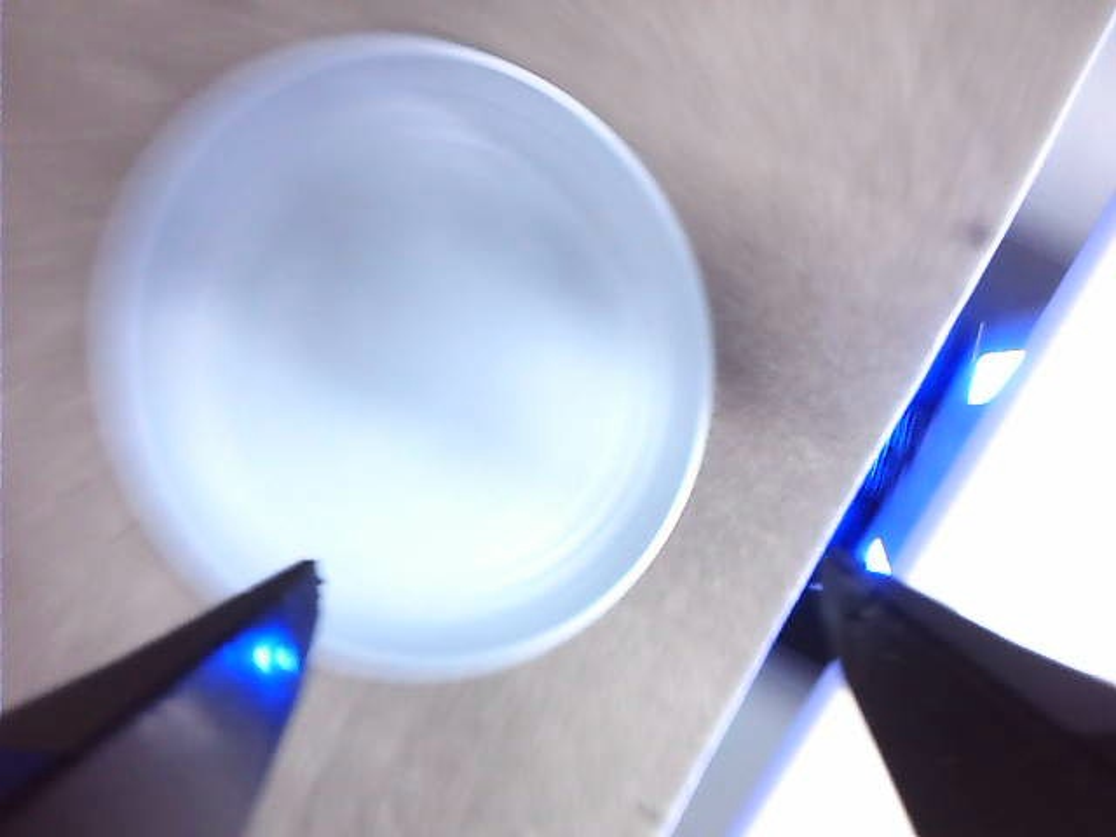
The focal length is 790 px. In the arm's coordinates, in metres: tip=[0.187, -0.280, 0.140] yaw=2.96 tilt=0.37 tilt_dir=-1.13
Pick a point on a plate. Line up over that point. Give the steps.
Plate: pixel (403, 349)
Going straight down, the gripper lands at: (656, 481)
Gap right in the image ≈ -0.087 m
Gap up in the image ≈ 0.044 m
Image right, in the arm's axes = (cos(yaw), sin(yaw)) = (cos(2.96), sin(2.96)) = (-0.984, 0.181)
Image up, in the arm's axes = (-sin(yaw), cos(yaw)) = (-0.181, -0.984)
Move = gap right × image right + gap up × image up = -0.087 × (-0.984, 0.181) + 0.044 × (-0.181, -0.984) = (0.078, -0.059) m
Goal = tip + move = (0.187, -0.280) + (0.078, -0.059) = (0.265, -0.339) m
Length of the move = √(0.078² + (-0.059)²) = 0.098 m
Lined up before moving (within 0.02 m)? 0.098 ≥ 0.02, so no
